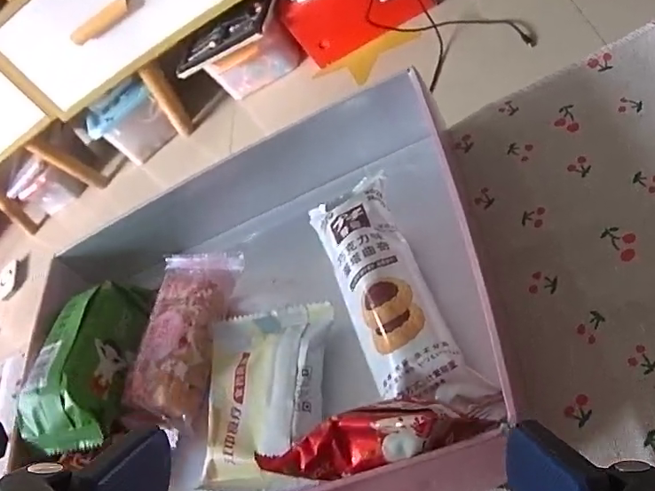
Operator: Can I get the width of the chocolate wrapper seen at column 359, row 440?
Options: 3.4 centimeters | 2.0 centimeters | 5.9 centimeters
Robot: 2.0 centimeters
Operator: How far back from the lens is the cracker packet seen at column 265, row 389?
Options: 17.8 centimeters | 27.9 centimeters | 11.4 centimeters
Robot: 27.9 centimeters
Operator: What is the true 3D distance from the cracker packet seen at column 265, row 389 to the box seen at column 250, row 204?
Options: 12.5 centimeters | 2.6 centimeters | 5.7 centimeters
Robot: 12.5 centimeters
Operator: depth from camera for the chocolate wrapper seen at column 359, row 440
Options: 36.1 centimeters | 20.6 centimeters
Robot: 20.6 centimeters
